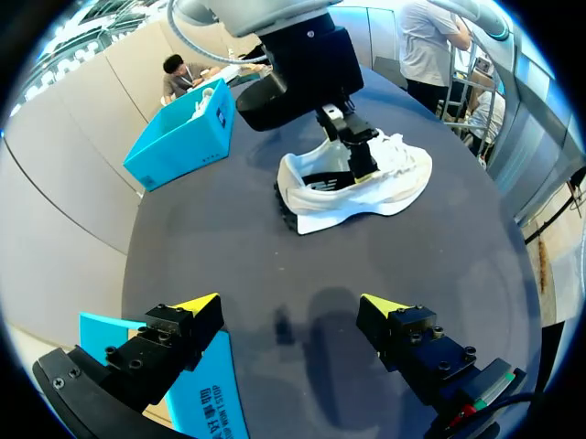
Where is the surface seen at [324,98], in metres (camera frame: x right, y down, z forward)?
(0.027, -0.103, 0.133)

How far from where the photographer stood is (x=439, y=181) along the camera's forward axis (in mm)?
305

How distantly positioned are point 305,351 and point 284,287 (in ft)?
0.333

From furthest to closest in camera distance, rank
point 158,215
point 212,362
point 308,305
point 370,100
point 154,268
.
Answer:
point 370,100 > point 158,215 > point 154,268 > point 308,305 > point 212,362

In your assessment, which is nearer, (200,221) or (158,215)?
(200,221)

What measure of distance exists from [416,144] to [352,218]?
10.79 inches

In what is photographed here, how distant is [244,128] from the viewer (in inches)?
20.68

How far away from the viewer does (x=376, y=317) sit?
0.265 ft

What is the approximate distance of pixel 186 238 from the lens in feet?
1.197

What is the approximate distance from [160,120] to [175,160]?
354 mm

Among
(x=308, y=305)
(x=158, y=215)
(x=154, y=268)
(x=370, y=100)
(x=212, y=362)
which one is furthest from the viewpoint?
(x=370, y=100)

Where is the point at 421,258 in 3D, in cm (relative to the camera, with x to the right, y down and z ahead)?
(20.4, 5.4, 25.0)

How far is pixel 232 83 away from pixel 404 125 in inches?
61.54

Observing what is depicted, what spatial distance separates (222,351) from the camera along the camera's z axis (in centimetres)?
22.1

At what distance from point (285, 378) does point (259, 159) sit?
43.5 cm

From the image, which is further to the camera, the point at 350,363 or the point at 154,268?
the point at 154,268

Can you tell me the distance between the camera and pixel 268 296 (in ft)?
0.903

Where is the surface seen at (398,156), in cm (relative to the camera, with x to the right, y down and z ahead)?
(15.8, -9.9, 24.1)

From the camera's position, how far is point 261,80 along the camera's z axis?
0.152 metres

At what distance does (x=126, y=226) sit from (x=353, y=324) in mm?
1919

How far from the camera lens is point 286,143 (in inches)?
17.43

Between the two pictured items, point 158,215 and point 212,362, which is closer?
point 212,362

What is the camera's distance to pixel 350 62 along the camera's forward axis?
0.355 feet
